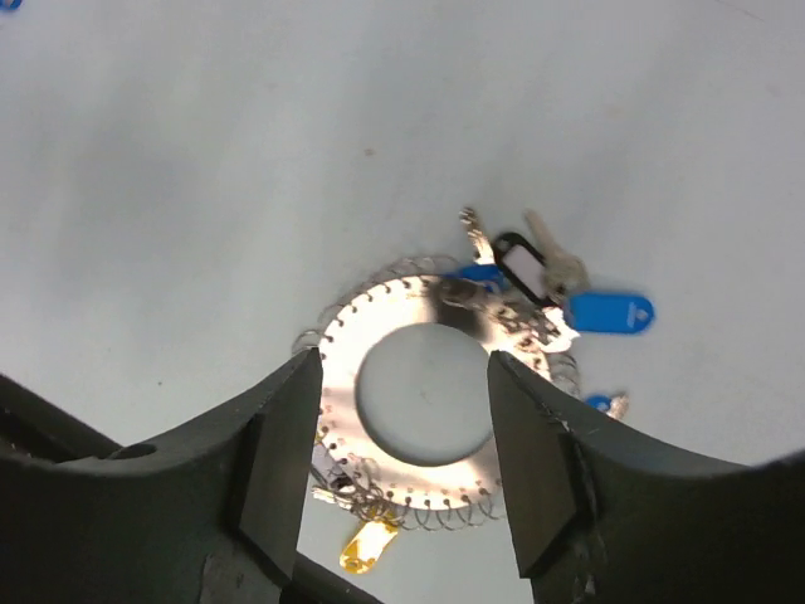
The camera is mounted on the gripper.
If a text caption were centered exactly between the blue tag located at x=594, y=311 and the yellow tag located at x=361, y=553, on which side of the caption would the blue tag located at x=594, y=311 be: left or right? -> Right
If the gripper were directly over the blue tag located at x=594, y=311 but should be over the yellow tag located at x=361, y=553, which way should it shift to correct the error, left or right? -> Left
